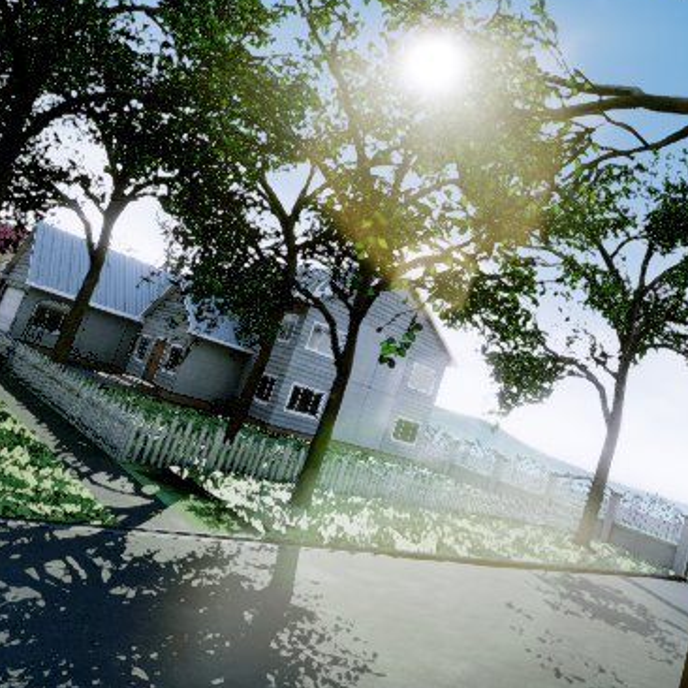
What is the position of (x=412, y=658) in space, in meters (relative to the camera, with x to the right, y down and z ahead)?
(0.89, 3.87, 7.43)

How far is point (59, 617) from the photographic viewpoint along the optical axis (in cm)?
624

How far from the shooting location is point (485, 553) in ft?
49.6

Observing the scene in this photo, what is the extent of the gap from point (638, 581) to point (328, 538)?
12.5 meters

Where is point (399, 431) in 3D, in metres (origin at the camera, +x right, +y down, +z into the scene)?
(3.21, 4.75, 32.78)

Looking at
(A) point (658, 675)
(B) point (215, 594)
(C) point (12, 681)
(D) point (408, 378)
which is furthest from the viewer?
(D) point (408, 378)

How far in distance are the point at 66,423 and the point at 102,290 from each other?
20.4 metres

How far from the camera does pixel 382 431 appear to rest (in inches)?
1259

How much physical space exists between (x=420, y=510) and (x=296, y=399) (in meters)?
11.1

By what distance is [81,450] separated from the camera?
13.8 m

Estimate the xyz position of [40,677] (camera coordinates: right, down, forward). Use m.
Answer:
(-2.31, 2.60, 5.17)

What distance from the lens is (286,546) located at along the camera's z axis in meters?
11.1

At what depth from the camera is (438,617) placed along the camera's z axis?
367 inches

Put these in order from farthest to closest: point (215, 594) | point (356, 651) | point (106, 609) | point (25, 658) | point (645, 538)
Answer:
1. point (645, 538)
2. point (215, 594)
3. point (356, 651)
4. point (106, 609)
5. point (25, 658)

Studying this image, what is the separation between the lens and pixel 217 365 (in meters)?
30.2

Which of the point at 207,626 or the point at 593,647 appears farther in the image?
the point at 593,647

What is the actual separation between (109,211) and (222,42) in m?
16.4

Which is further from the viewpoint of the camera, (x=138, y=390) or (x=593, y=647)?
(x=138, y=390)

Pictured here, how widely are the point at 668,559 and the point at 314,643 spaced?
22.3m

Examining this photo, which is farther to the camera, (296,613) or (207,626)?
(296,613)

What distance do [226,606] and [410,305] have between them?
25479mm

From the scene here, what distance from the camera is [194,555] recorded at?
914 centimetres

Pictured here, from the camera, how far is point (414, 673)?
7.01 metres
